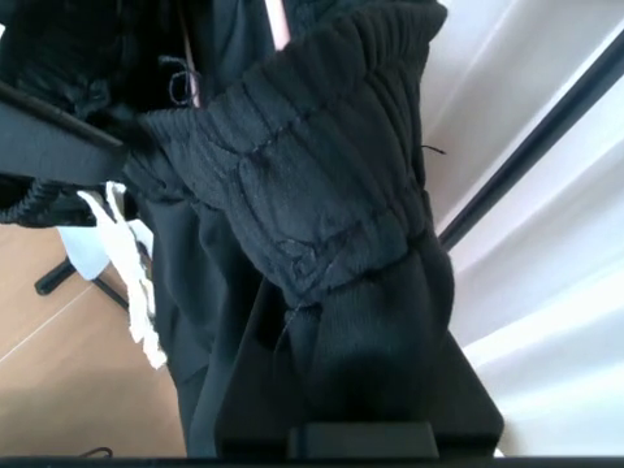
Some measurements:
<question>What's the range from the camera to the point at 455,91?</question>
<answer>61.2 cm</answer>
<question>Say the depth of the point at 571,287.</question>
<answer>68.7 cm</answer>
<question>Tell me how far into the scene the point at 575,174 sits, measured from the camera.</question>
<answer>58.6 cm</answer>
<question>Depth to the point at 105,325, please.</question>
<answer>112.9 cm</answer>
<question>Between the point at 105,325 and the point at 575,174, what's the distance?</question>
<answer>113.5 cm</answer>
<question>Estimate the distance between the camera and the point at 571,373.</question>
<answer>78.5 cm</answer>
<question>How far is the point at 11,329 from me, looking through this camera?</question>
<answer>104.9 cm</answer>
